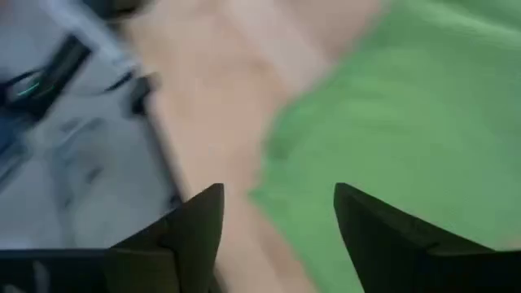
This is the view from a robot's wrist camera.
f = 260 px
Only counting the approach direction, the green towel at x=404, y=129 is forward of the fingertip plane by 85 millimeters.
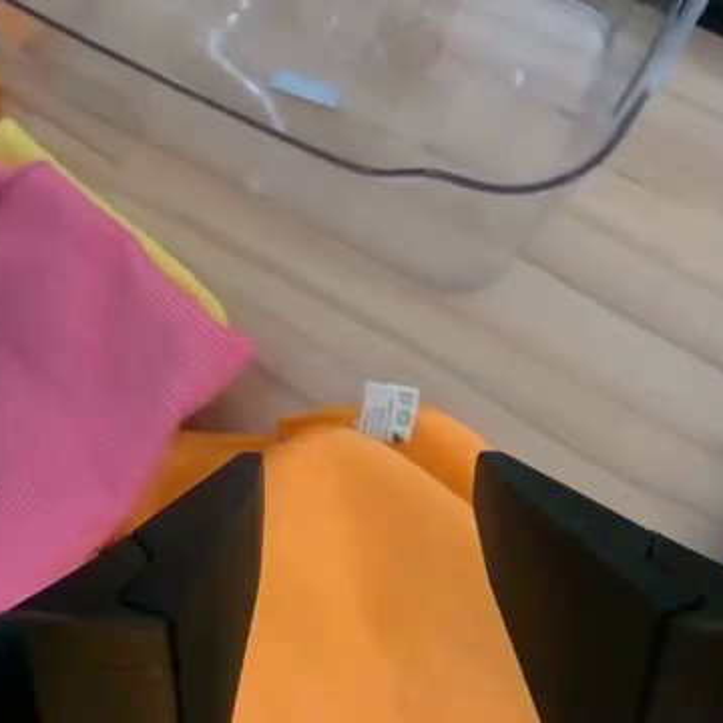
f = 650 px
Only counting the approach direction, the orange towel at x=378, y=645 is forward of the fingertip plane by 65 millimeters.
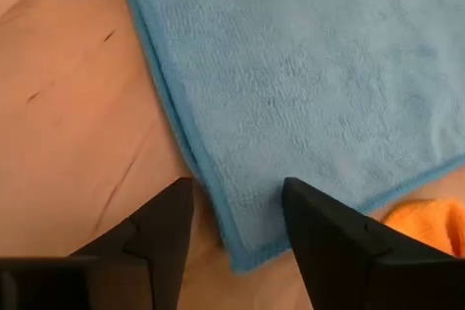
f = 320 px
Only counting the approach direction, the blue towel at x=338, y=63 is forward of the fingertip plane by 55 millimeters.
